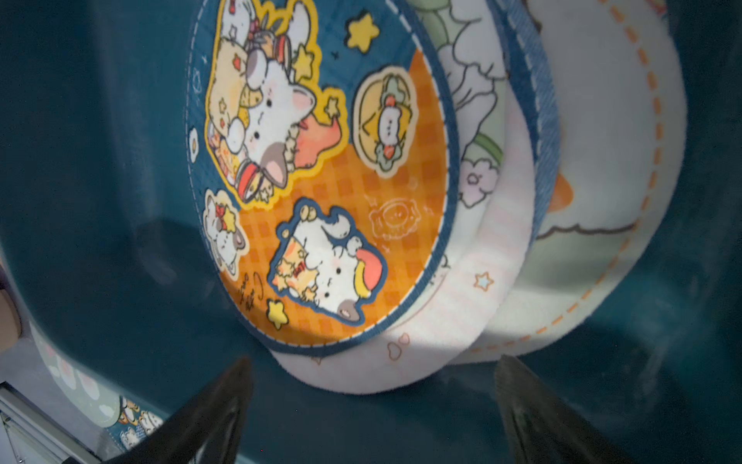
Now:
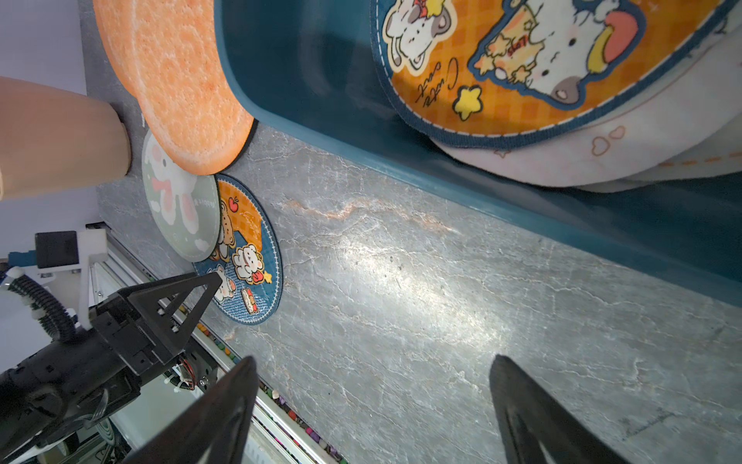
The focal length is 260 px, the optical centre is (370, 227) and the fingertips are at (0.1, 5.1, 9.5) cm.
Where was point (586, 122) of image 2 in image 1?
[374, 334]
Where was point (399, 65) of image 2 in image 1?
[221, 265]
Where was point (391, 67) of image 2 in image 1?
[217, 264]
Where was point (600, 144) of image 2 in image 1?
[394, 349]
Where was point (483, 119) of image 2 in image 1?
[292, 330]
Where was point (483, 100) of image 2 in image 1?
[287, 314]
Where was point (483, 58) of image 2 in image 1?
[276, 276]
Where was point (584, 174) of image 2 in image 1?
[388, 378]
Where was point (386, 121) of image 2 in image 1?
[227, 311]
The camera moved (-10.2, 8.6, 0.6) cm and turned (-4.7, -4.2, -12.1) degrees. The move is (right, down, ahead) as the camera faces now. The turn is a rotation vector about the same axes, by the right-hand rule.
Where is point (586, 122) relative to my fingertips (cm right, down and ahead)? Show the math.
Match in image 1: (374, 334)
Lens distortion: small
Corrected for the turn = (374, 334) rotated by (4.7, 4.2, 12.1) degrees = (373, 311)
Disparity in x = 373 - 586 = -213 px
Pixels from centre = 373 - 370 = 3 px
Depth = (focal length × move right - pixels from centre × move ahead) / disparity = (260 × (-10.2) - 3 × 0.6) / (-213) = (-2652 - 1.8) / (-213) = -2653.8 / (-213) = 12.5 cm
Right of the camera ≈ 10.4 cm
Down from the camera ≈ -4.7 cm
From the fingertips = (right, down, depth) - fingertips = (10.4, -4.7, 12.5) - (0.1, 5.1, 9.5) = (10.3, -9.8, 3.0) cm
If I closed now, would that point be between the fingertips? no
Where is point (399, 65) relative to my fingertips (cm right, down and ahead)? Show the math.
Match in image 1: (221, 265)
Lens distortion: small
Corrected for the turn = (221, 265) rotated by (4.7, 4.2, 12.1) degrees = (244, 214)
Disparity in x = 244 - 399 = -155 px
Pixels from centre = 244 - 370 = -126 px
Depth = (focal length × move right - pixels from centre × move ahead) / disparity = (260 × (-10.2) - (-126) × 0.6) / (-155) = (-2652 - (-75.6)) / (-155) = -2576.4 / (-155) = 16.6 cm
Right of the camera ≈ 1.8 cm
Down from the camera ≈ -9.7 cm
From the fingertips = (right, down, depth) - fingertips = (1.8, -9.7, 16.6) - (0.1, 5.1, 9.5) = (1.7, -14.8, 7.1) cm
If I closed now, would that point be between the fingertips? no
